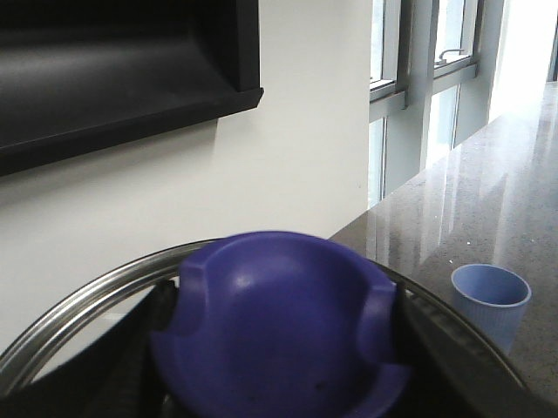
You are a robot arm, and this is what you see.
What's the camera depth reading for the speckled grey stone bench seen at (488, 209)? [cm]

88.8 centimeters.

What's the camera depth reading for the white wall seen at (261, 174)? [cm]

62.1 centimeters.

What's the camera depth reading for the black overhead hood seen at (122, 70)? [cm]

37.5 centimeters.

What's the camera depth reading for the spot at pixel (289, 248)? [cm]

12.4 centimeters.

